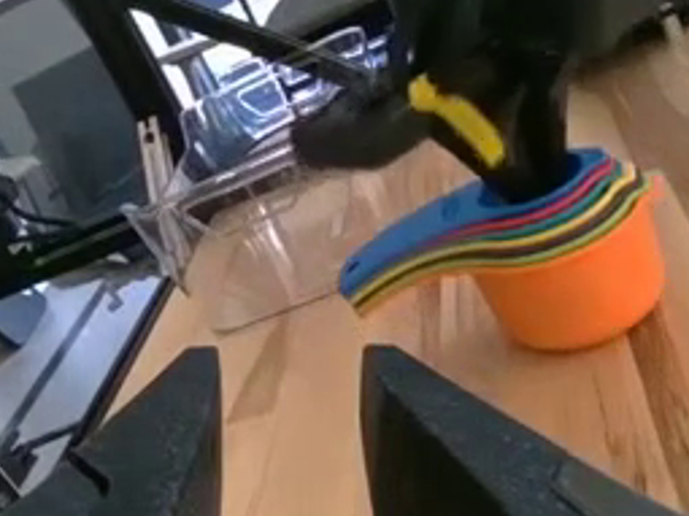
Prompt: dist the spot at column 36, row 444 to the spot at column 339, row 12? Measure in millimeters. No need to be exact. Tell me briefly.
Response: Best guess: 758 mm.

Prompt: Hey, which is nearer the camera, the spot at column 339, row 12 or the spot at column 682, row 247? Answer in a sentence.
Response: It looks like the spot at column 682, row 247 is nearer.

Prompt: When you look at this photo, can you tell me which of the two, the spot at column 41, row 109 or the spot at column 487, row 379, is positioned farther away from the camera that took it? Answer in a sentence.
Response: The spot at column 41, row 109 lies farther out.

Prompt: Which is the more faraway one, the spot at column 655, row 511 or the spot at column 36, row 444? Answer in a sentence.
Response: The spot at column 36, row 444 is the farther one.

